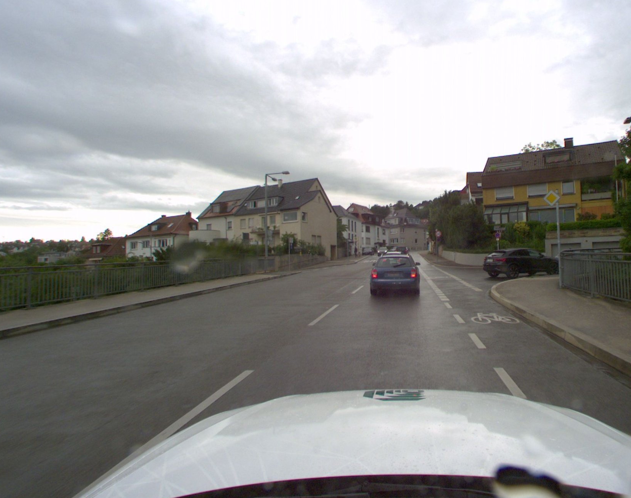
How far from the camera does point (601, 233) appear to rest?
26.4 metres

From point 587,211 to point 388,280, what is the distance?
28.4 metres

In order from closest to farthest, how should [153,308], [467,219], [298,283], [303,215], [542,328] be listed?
[542,328]
[153,308]
[298,283]
[467,219]
[303,215]

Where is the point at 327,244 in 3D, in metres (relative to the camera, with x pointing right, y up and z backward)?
(2.10, 0.63, -53.66)

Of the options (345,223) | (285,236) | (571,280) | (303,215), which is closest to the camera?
(571,280)

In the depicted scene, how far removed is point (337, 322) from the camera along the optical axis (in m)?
8.13

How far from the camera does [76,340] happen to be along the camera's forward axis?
335 inches

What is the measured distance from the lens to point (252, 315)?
10038 mm

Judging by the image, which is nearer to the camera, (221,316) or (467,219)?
(221,316)

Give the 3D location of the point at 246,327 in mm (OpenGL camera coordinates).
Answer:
(-1401, -1663, -8447)

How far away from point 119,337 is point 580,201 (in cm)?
3840

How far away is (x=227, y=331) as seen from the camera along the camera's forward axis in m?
8.11

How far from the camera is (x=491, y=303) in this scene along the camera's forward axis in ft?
31.5

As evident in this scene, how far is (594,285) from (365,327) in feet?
21.5

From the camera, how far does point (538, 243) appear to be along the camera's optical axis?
30155mm

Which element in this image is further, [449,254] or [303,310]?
[449,254]

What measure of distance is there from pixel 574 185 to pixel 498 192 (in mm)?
7308

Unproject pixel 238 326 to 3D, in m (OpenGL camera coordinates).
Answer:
(-1.60, -1.67, -8.61)

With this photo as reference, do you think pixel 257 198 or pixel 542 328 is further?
pixel 257 198

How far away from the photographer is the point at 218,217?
6015 centimetres

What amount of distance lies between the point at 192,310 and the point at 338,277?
475 inches

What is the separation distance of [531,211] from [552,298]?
3013cm

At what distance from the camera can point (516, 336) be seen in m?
5.93
